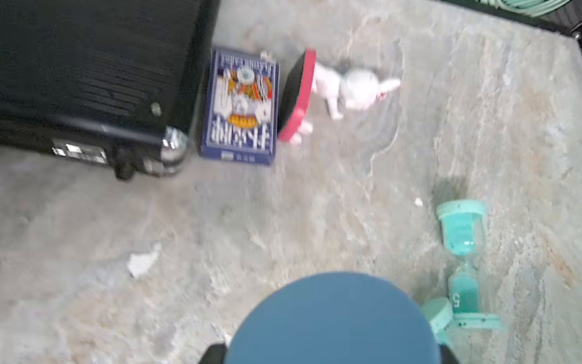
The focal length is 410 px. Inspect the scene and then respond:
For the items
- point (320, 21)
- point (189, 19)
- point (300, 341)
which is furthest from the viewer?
point (320, 21)

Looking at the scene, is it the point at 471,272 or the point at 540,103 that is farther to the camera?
the point at 540,103

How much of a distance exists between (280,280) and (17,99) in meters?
0.215

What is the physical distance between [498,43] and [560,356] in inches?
13.40

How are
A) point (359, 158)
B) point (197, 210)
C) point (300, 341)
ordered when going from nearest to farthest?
point (300, 341), point (197, 210), point (359, 158)

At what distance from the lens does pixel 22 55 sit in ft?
0.872

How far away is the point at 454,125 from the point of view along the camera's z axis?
0.439m

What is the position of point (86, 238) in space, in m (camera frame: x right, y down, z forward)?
(-0.143, 0.034, 0.309)

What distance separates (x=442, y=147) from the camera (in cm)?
42.5

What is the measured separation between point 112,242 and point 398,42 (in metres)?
0.343

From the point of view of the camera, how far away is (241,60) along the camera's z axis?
1.178ft

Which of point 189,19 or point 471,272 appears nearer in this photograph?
point 189,19

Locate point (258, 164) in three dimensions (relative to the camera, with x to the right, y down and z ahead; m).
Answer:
(-0.027, -0.016, 0.359)

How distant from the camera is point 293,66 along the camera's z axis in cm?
39.7

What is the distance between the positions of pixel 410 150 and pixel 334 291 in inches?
13.22

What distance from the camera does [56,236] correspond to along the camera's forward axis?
0.304 meters

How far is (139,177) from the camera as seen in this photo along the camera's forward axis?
1.081 feet

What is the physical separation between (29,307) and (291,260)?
178mm

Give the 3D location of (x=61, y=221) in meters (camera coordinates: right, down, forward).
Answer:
(-0.160, 0.023, 0.307)

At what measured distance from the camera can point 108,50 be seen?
0.282 meters

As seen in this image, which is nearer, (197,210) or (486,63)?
(197,210)

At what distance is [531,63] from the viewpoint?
19.96 inches

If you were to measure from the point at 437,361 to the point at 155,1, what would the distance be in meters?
0.301
